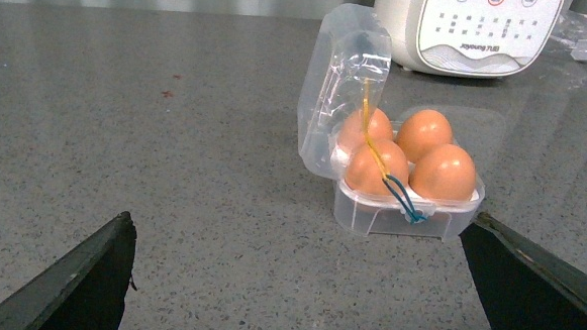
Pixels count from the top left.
(1) Estimate the left/right move needed to align the gripper with the egg seen at (x=444, y=176). [millimetres] Tell me briefly.
Solution: Around 104 mm to the right.
(2) Would a 93 mm advance of the TCP along its approach vector fall short of the egg seen at (x=444, y=176)?
Solution: Yes.
